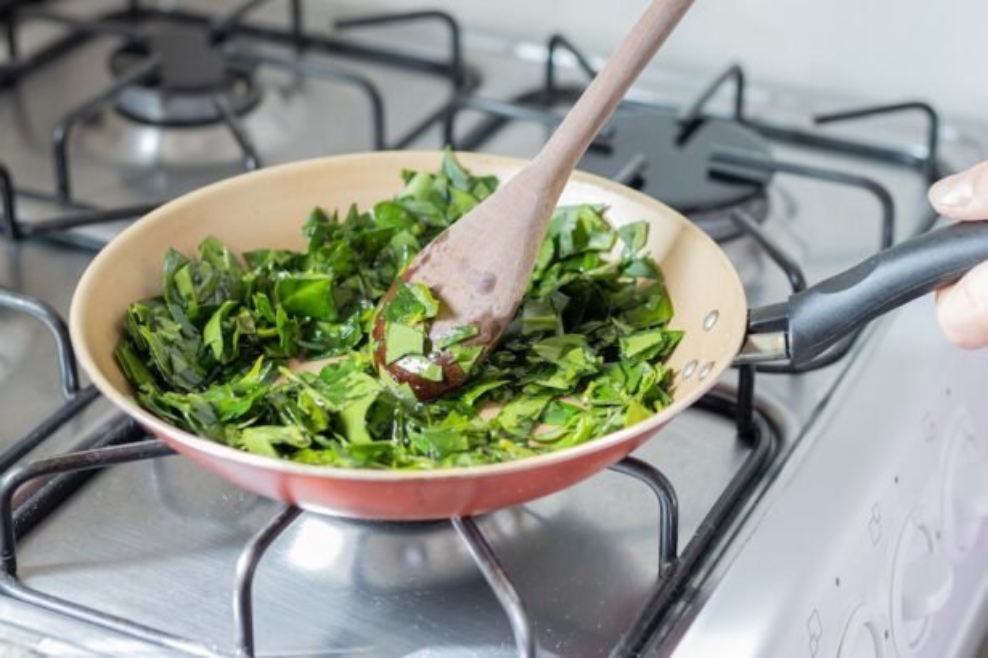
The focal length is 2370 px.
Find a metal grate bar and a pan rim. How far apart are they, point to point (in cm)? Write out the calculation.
Metal grate bar: at (812, 172), depth ≈ 107.0 cm
Pan rim: at (373, 472), depth ≈ 78.7 cm
Difference across the image ≈ 21.9 cm
Depth difference = 107.0 - 78.7 = 28.3 cm
Distance = √(difference across the image² + depth difference²) = √(21.9² + 28.3²) = 35.8 cm
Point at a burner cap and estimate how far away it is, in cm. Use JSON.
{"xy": [685, 166], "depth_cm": 109.2}
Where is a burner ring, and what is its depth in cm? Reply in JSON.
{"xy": [182, 82], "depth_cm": 112.4}
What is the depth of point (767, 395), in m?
0.966
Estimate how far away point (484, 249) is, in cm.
89.7
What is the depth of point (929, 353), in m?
0.976
